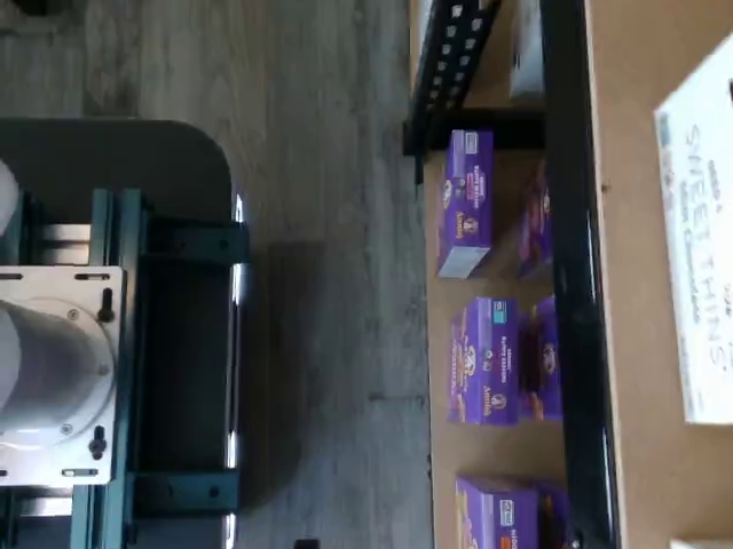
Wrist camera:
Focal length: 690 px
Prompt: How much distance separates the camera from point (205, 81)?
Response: Approximately 43 in.

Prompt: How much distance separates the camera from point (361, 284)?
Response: Approximately 41 in.

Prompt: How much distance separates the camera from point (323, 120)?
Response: Approximately 43 in.

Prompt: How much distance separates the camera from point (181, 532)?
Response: Approximately 26 in.

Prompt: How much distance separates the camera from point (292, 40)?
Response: Approximately 44 in.

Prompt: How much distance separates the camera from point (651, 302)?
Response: Approximately 12 in.

